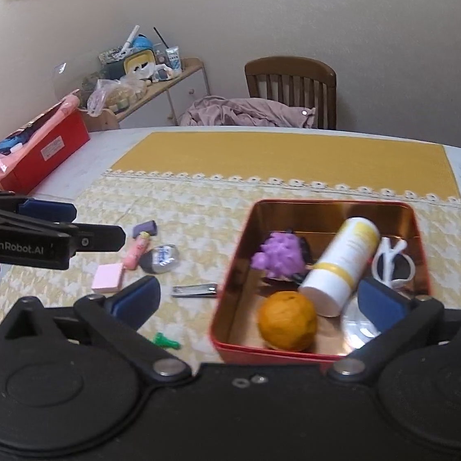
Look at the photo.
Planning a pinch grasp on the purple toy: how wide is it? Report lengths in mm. 50 mm
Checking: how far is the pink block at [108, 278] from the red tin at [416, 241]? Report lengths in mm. 369 mm
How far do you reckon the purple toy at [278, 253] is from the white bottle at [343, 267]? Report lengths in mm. 65 mm
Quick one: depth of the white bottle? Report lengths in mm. 273 mm
